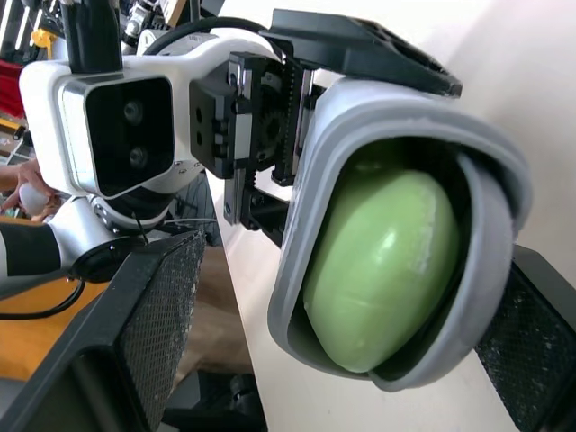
Query: Looking at the green soap bar, how wide is it (cm)?
Result: ~2.5 cm
